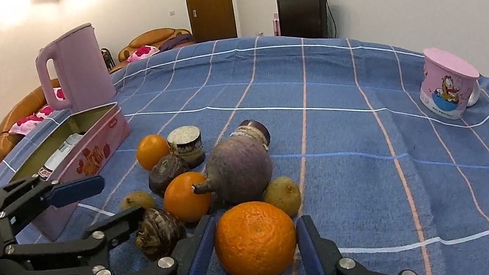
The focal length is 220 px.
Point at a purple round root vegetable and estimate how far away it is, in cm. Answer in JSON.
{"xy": [238, 164], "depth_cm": 13.7}
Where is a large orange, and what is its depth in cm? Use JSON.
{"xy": [254, 241], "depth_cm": 10.2}
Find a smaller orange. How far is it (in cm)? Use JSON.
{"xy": [152, 148], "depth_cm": 19.1}
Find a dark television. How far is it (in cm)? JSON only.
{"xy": [302, 13], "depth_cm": 142.3}
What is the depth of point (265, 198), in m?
0.14
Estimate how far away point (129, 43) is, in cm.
299.8
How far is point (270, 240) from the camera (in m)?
0.10
